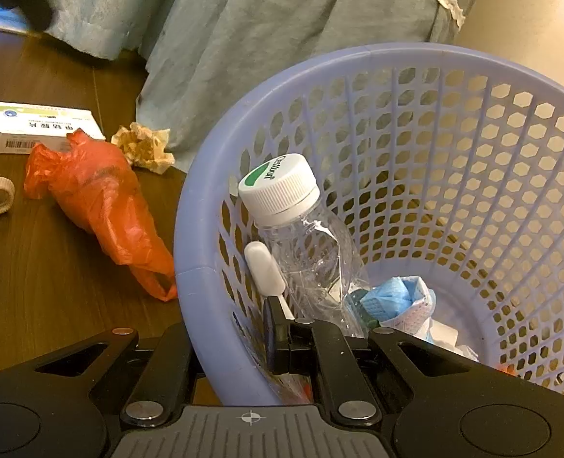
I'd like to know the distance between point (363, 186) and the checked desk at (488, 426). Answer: no checked desk visible
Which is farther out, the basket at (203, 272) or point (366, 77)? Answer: point (366, 77)
